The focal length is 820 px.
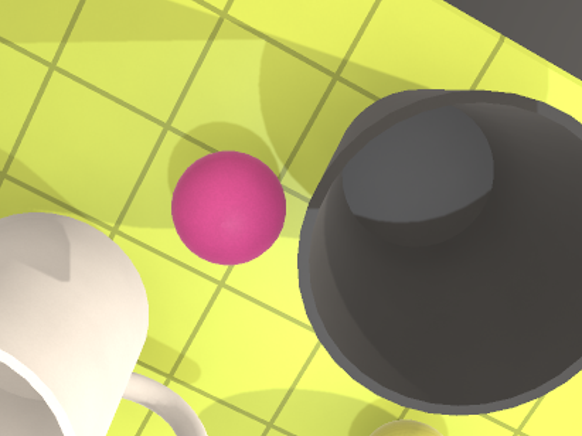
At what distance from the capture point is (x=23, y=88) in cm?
29.4

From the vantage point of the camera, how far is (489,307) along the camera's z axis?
0.26 meters

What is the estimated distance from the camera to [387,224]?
30.3cm

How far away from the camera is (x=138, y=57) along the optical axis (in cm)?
29.0

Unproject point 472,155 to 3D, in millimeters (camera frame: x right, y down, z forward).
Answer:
(66, -23, 295)

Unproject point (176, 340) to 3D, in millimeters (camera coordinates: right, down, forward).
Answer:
(-45, 48, 322)

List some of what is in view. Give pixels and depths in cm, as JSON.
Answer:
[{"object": "ball", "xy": [228, 207], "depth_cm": 26.5}, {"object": "cup", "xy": [468, 249], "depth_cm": 29.1}]

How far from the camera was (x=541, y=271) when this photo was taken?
24.9 cm

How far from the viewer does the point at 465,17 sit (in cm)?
28.5

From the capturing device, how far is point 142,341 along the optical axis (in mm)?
309

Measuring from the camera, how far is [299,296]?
12.43 inches
